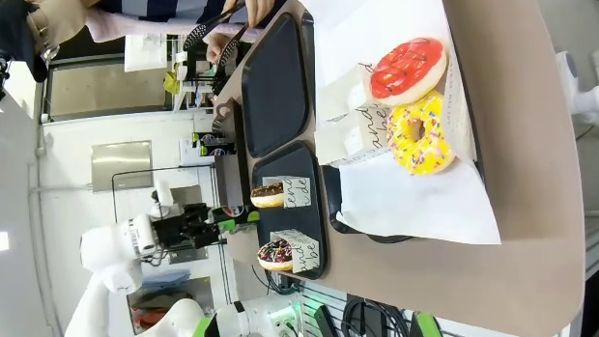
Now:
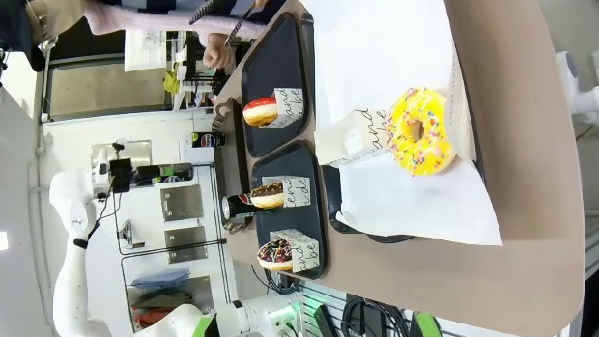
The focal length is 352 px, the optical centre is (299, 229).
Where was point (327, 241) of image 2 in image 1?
[327, 242]
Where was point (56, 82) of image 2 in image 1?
[56, 82]
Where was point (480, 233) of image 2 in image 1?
[479, 233]
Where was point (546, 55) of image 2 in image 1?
[546, 56]
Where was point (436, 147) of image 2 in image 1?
[436, 147]
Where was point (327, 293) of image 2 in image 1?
[326, 293]
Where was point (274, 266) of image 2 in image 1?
[274, 267]
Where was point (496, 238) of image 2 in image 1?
[495, 238]
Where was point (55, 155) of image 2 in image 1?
[55, 156]
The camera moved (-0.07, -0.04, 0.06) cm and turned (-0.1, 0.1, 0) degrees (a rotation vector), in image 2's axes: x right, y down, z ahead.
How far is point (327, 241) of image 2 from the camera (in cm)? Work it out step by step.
Same point in image 1: (327, 242)
Lens distortion: small
With the camera's turn undone = (327, 242) rotated by (0.1, -0.1, 0) degrees = (326, 241)
Disparity in x = 326 - 327 = -1 px, too small to triangulate
Depth ≈ 60.3 cm
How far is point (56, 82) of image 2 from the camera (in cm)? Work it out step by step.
Same point in image 1: (56, 82)
Lens distortion: too large to triangulate
Depth ≈ 259.7 cm
